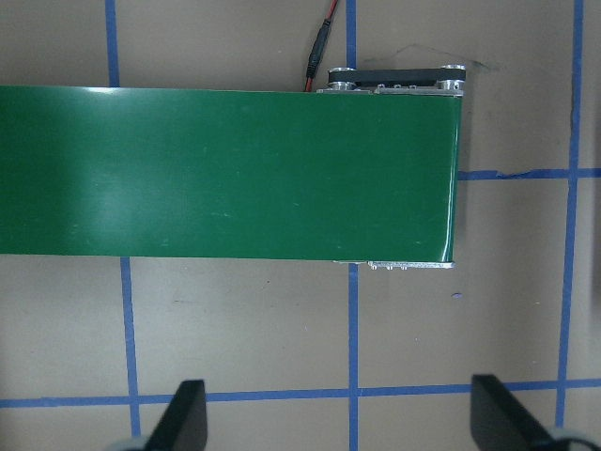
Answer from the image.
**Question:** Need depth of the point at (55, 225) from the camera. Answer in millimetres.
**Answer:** approx. 396 mm

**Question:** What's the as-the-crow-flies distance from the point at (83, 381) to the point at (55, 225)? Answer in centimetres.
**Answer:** approx. 19.3 cm

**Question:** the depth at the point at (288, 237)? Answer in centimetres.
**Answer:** approx. 40.0 cm

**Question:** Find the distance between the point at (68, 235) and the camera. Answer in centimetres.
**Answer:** approx. 39.7 cm

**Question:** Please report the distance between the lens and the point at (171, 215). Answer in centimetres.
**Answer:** approx. 39.6 cm

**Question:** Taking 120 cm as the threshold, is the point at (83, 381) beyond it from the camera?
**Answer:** no

